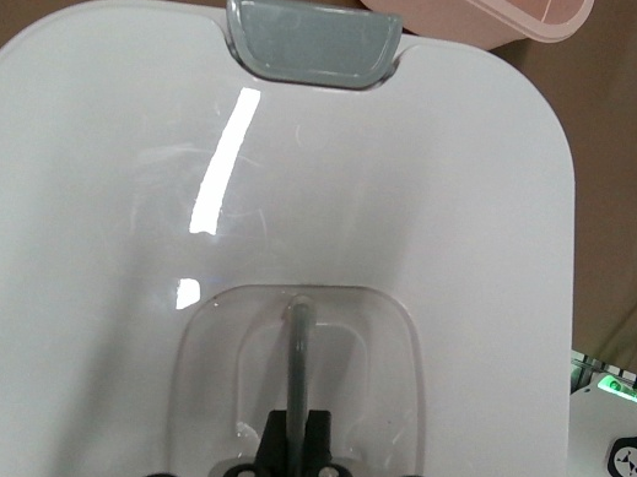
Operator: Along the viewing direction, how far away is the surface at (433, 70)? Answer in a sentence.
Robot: It's roughly 17.6 cm from the lens.
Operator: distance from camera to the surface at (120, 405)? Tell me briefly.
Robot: Depth: 16.8 cm.
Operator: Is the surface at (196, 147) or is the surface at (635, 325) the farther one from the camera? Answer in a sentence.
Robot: It's the surface at (635, 325).
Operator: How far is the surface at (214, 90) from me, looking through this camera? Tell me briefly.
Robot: 16.6 cm.
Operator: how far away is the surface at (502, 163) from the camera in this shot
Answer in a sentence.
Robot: The depth is 18.4 cm.
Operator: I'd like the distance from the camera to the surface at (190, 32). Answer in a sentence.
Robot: Its depth is about 16.0 cm.
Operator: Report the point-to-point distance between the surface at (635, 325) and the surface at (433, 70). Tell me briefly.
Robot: Just about 70.8 cm.
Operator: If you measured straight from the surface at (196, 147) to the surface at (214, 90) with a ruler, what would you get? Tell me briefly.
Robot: Roughly 2.1 cm in a straight line.
